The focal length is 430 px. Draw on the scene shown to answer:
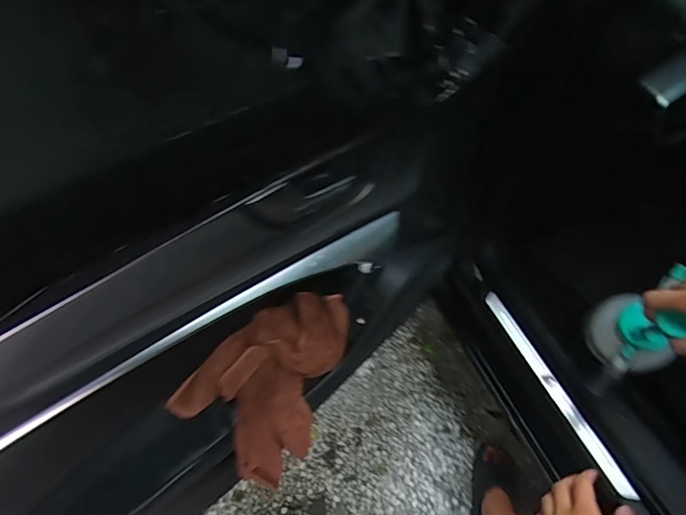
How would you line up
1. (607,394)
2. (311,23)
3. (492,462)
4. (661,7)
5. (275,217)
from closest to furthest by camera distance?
(311,23), (275,217), (661,7), (607,394), (492,462)

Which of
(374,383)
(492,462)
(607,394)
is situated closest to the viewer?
(607,394)

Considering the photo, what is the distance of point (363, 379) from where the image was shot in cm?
127.4

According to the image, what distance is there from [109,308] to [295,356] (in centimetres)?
23.7

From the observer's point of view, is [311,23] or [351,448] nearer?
[311,23]

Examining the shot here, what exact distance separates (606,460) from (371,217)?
624 mm

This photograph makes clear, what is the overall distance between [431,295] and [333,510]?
1.908 feet

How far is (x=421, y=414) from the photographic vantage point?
1.196m

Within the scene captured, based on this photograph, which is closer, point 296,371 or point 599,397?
point 296,371

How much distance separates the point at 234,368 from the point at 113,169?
10.88 inches

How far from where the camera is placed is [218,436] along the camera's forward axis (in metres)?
0.530

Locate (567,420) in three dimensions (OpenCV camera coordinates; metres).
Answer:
(0.430, 0.312, 0.832)

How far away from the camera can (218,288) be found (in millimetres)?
427

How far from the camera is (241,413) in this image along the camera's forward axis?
1.721ft

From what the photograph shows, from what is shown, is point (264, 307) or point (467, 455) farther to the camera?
point (467, 455)

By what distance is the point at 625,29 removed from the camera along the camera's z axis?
0.562 meters

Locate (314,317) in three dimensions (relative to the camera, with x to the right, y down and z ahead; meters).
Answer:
(-0.037, 0.076, 0.552)

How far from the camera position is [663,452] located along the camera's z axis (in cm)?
72.0

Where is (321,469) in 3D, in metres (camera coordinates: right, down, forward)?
(-0.055, 0.548, 1.125)

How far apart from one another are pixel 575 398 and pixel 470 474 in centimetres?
39.8

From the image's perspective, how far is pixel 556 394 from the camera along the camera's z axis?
2.766ft

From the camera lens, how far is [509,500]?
0.978 meters

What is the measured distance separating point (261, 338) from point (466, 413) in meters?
0.836
